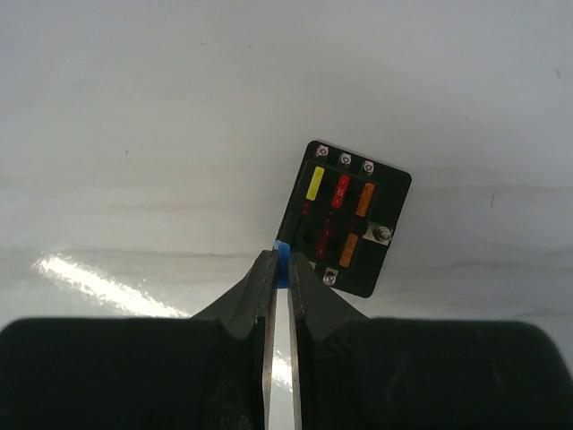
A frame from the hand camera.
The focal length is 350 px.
Pixel (29, 116) is at a depth of 21.7 cm.
The distance between the lens and pixel (55, 15) is 21.4 cm.
In the real scene, pixel (411, 69) and pixel (55, 15) are separated by 22.5 cm, point to point.
The Euclidean distance from pixel (465, 181) to pixel (29, 116) measures 28.0 cm.
Pixel (9, 163) is at a depth of 21.8 cm.
Pixel (360, 129) sits 22.4 cm from the camera.
